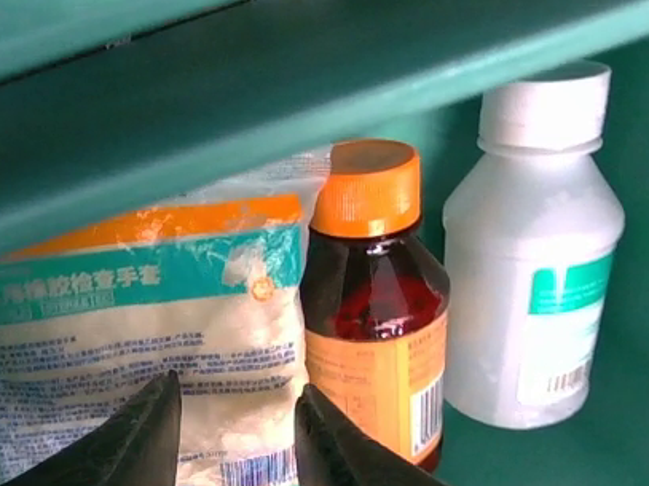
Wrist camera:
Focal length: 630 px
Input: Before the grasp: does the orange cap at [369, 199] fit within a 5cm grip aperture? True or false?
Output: True.
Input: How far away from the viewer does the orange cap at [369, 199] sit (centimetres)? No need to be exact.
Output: 15cm.
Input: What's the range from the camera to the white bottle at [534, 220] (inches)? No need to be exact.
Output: 6in.
